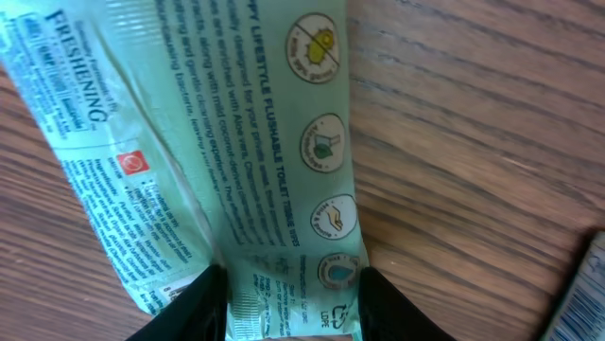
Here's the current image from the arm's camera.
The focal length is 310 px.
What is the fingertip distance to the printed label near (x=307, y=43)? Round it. about 0.07 m
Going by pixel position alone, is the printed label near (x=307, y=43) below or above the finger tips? above
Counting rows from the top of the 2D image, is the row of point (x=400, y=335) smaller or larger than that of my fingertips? larger
